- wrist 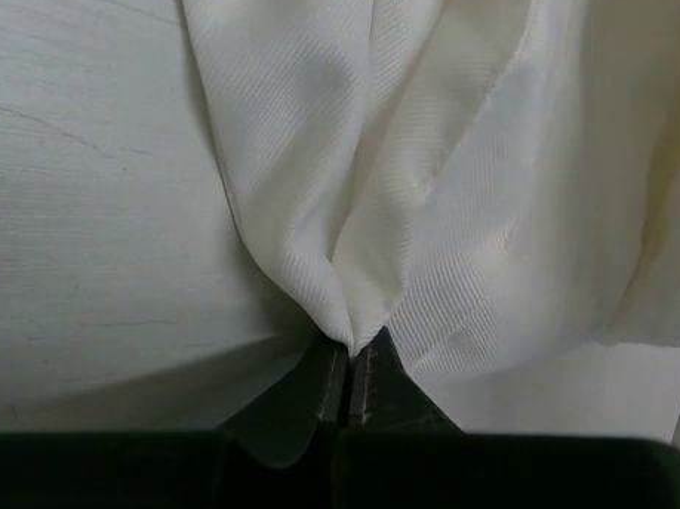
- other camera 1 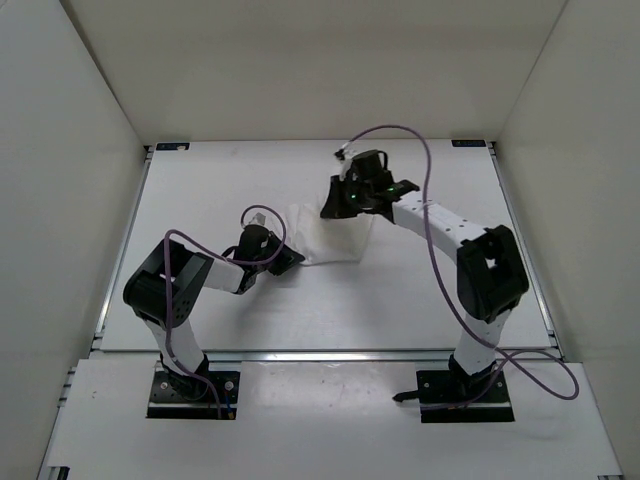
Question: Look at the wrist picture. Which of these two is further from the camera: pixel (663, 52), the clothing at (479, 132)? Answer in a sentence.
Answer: Of the two, pixel (663, 52) and the clothing at (479, 132), the farther is pixel (663, 52).

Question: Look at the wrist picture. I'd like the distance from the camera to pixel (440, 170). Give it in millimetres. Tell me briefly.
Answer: The photo places pixel (440, 170) at a depth of 134 mm.

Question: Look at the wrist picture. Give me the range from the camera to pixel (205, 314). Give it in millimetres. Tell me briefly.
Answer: Pixel (205, 314) lies at roughly 119 mm from the camera.

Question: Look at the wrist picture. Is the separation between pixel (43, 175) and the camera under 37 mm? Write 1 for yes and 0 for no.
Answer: 0

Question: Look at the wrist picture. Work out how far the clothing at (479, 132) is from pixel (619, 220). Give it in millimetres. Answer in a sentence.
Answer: In the real scene, the clothing at (479, 132) and pixel (619, 220) are separated by 85 mm, point to point.

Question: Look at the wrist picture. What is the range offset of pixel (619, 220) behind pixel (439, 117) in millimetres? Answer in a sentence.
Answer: The depth gap between pixel (439, 117) and the farther pixel (619, 220) is 59 mm.

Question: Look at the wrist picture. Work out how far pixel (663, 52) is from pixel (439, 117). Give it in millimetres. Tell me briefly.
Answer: Pixel (663, 52) and pixel (439, 117) are 104 mm apart.

